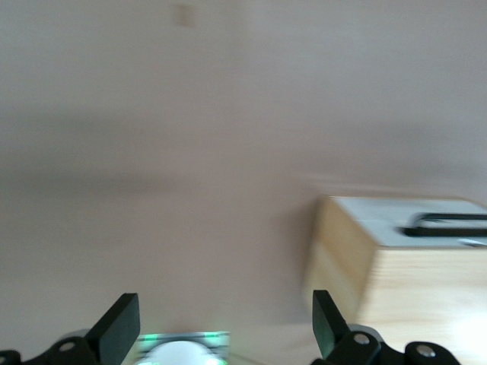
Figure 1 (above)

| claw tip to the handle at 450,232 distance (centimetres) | 43.6 |
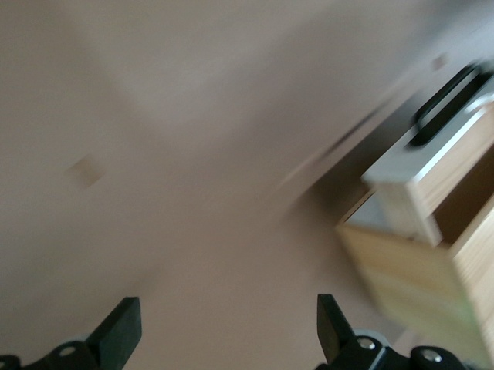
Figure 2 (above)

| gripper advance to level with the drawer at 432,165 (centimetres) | 18.6 |
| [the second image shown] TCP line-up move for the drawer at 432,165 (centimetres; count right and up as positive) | [+22.1, +7.3] |
